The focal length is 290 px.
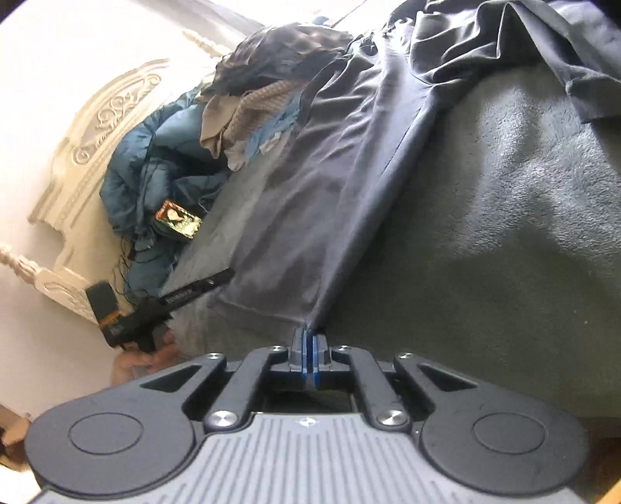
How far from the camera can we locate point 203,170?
0.855 metres

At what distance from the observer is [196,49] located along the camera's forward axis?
1.405 m

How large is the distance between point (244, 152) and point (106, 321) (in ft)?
1.946

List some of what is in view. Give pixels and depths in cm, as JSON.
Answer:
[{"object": "white headboard", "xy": [97, 128], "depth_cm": 101.3}]

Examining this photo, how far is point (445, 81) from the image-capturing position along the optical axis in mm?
170

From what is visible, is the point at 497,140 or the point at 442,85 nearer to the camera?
the point at 497,140

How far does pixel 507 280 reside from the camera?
0.104 m

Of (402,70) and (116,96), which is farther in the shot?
(116,96)

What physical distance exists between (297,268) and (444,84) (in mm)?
193

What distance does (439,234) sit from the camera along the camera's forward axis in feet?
0.478

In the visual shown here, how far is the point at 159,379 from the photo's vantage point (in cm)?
7.1

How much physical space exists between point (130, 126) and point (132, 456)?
5.099 feet

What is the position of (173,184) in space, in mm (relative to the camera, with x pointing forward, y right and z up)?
(826, -424, 258)

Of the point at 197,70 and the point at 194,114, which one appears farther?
the point at 197,70

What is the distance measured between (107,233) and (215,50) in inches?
55.89

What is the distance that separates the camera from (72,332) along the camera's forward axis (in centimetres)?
87.2

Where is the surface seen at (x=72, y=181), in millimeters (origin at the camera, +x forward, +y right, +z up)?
(927, -1036, 371)

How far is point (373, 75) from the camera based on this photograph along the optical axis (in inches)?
12.10
